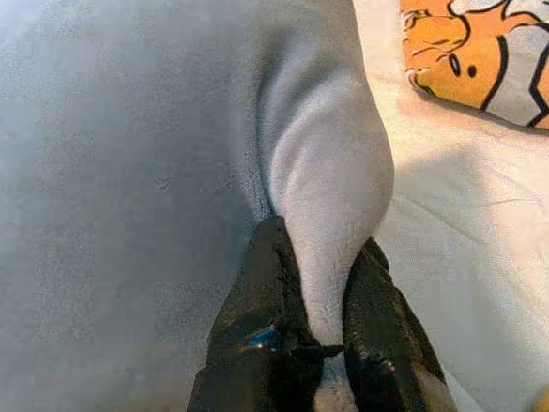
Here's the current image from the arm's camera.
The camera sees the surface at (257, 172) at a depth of 9.6cm.
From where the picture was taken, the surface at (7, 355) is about 8.6cm away.
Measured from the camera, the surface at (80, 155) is 9.2cm away.
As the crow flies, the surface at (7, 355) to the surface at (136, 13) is 8.8cm.
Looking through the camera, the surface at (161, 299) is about 9.3cm away.
